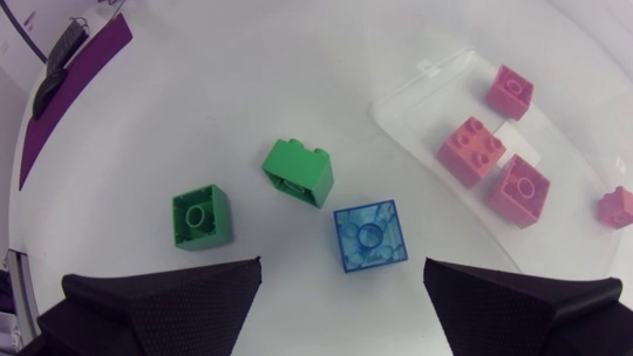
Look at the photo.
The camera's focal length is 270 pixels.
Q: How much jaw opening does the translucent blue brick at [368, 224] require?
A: Probably around 0.031 m.
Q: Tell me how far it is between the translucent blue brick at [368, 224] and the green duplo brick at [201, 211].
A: Close to 0.097 m.
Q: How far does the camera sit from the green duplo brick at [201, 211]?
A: Close to 0.141 m.
